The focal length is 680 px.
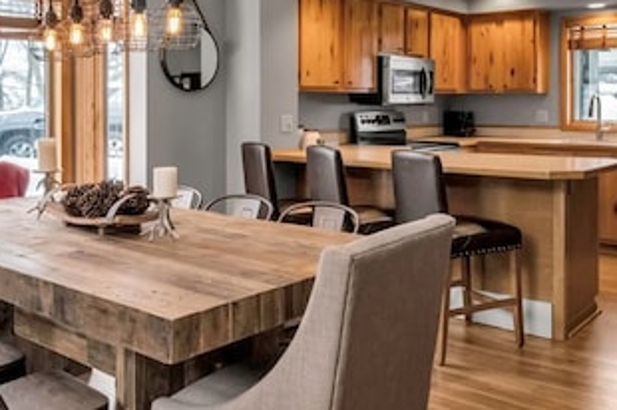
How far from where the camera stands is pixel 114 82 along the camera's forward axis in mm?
4675

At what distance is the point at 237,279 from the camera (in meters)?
1.95

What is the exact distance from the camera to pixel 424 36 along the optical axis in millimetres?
6148

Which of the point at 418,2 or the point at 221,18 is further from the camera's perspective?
the point at 418,2

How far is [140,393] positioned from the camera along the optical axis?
6.59 feet

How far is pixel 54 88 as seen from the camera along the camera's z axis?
4.86 m

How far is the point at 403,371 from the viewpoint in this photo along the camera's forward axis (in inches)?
72.3

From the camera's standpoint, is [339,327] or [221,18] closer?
[339,327]

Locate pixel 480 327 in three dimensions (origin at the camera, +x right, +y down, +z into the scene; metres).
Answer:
(0.98, 0.68, 3.88)

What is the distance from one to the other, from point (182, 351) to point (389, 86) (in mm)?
4189

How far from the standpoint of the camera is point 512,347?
355 cm

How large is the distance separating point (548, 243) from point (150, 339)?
2.57m

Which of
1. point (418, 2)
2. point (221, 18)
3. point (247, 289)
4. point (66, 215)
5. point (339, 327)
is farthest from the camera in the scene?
point (418, 2)

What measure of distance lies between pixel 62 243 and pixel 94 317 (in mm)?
732

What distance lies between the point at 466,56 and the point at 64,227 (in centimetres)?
500

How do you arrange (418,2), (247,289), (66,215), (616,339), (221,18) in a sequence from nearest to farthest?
(247,289), (66,215), (616,339), (221,18), (418,2)

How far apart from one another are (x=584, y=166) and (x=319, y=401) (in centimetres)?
242

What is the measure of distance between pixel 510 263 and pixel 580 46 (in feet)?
11.0

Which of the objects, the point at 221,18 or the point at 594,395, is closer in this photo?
the point at 594,395

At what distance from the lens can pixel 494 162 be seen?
3699 mm

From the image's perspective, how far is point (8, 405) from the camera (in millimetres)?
1970

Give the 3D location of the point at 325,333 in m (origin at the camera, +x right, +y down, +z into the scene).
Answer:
(0.04, 0.28, 1.56)

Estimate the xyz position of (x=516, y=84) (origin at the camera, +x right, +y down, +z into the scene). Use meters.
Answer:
(2.05, -1.18, 6.44)
